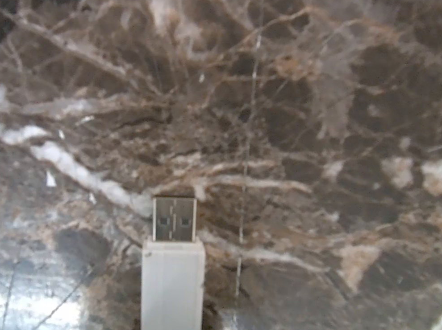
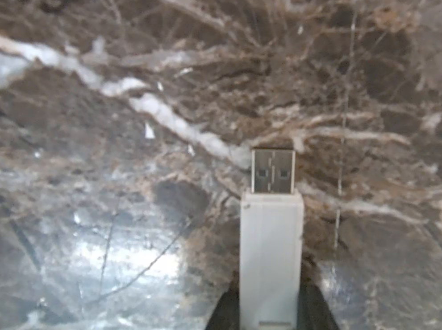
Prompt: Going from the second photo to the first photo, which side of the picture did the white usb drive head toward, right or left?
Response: left

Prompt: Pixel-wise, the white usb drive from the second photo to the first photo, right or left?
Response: left

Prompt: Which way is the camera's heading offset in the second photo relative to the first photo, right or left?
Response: left

